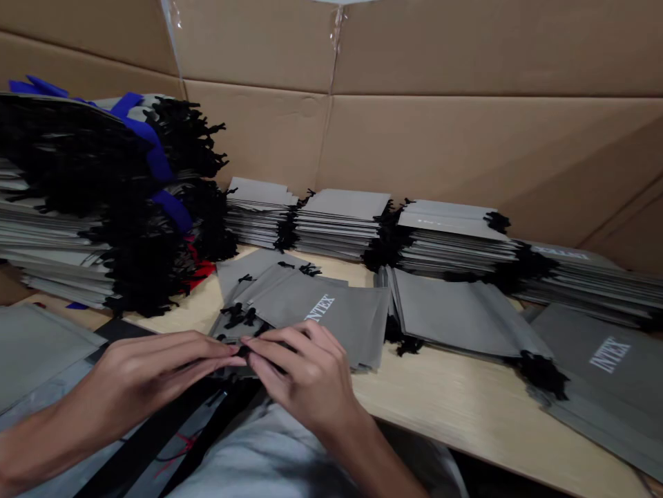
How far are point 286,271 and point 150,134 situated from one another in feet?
1.133

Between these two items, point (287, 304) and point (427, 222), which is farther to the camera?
point (427, 222)

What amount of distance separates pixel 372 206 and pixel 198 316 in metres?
0.466

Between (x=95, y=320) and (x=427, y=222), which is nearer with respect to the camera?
(x=95, y=320)

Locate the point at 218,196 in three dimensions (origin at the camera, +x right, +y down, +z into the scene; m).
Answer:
(-0.222, -0.138, 0.394)

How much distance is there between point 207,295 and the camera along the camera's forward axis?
365 millimetres

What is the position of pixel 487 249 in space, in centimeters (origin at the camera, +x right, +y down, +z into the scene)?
(27.9, 0.0, 45.0)

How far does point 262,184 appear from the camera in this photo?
0.646 m

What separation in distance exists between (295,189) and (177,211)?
44.9 cm

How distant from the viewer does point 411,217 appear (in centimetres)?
52.8

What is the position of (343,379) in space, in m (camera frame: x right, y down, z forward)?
(0.010, 0.176, 0.229)

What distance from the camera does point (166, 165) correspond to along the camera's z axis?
258 mm

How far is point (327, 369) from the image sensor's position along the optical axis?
0.694 ft

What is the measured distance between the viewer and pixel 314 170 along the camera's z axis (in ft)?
2.169

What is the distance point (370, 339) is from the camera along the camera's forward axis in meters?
0.308

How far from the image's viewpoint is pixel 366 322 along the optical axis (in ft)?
1.096

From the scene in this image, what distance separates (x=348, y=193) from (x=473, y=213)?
11.62 inches

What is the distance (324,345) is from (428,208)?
49.1 centimetres

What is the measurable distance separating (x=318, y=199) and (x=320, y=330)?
16.64 inches

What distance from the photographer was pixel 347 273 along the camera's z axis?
0.501 meters
